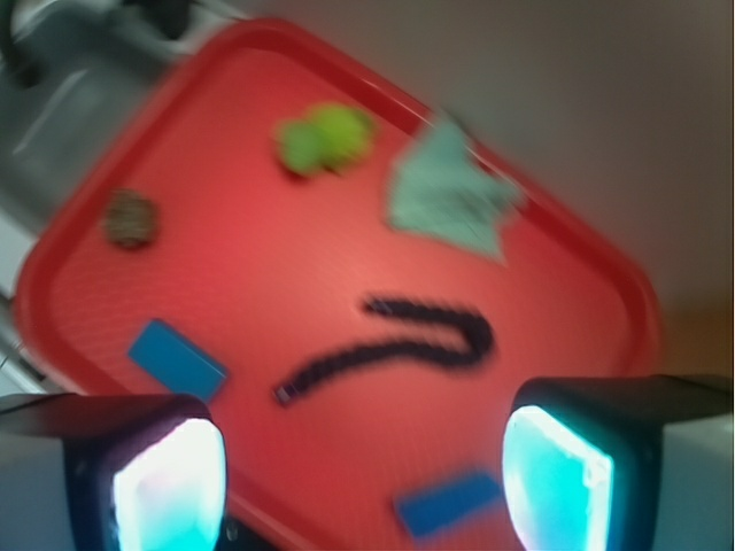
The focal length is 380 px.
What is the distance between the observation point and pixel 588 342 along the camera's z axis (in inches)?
11.93

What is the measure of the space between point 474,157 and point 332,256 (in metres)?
0.142

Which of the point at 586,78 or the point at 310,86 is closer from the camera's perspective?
the point at 586,78

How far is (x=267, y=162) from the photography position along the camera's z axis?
29.4 centimetres

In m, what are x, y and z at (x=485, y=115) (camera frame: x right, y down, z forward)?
(0.106, -0.130, 0.291)

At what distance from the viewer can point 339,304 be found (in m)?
0.284

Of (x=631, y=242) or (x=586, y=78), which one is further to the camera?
(x=631, y=242)

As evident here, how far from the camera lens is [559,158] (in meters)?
0.283

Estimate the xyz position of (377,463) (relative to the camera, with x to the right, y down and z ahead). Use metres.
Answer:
(0.020, 0.131, 0.270)

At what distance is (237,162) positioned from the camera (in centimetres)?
29.2

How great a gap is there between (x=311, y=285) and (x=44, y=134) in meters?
0.253

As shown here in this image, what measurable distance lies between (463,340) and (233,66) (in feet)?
0.947

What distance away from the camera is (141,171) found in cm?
28.1

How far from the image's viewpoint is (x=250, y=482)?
25.7 cm

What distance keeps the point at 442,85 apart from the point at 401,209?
102mm

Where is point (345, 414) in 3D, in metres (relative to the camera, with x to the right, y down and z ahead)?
(-0.003, 0.097, 0.272)

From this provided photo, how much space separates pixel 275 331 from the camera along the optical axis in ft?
0.904

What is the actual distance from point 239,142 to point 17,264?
19.2 centimetres

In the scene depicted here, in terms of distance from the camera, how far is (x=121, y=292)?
0.268 m

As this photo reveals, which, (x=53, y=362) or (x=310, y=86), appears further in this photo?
(x=310, y=86)

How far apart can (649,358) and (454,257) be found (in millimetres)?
184
